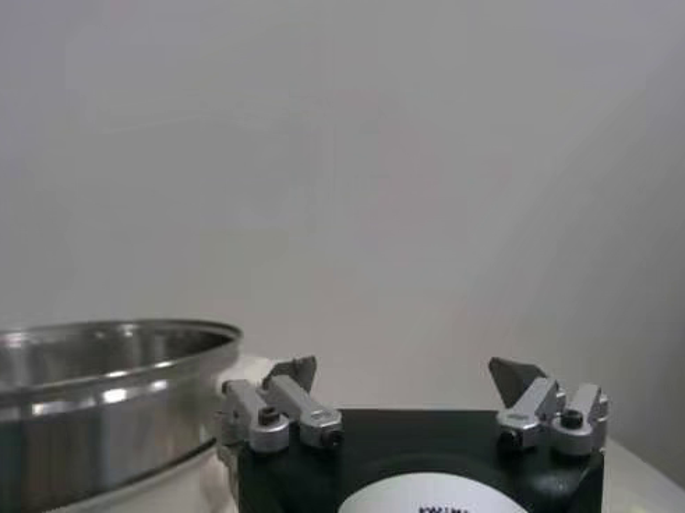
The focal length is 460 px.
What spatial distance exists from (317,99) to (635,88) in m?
0.535

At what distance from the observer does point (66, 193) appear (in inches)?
25.44

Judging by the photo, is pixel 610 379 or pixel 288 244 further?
pixel 610 379

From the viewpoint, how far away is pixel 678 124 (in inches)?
28.90

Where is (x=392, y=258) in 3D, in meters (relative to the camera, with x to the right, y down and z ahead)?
(0.077, 0.003, 0.684)

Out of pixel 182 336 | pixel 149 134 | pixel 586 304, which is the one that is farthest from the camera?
pixel 586 304

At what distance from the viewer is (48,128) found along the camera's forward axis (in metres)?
0.644

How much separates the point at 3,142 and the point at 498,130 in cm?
69.8

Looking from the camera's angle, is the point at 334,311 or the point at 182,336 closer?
the point at 182,336

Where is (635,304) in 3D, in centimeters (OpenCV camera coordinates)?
(50.7, 8.4, 74.5)

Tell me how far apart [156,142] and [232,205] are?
5.15 inches

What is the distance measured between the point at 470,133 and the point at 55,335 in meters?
0.602

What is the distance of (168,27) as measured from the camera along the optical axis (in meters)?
0.646

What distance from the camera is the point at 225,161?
2.138ft

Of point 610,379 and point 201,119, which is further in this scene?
point 610,379

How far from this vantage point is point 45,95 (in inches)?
25.29

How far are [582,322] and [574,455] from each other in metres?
0.694

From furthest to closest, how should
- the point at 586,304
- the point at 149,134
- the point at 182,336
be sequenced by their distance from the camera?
1. the point at 586,304
2. the point at 149,134
3. the point at 182,336

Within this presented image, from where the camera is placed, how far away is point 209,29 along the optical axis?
650mm

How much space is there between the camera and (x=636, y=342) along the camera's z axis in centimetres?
74.9

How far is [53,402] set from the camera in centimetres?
28.4

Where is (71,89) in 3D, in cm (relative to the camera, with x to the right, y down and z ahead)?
(-36.1, -22.3, 64.3)

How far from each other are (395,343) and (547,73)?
1.627 ft
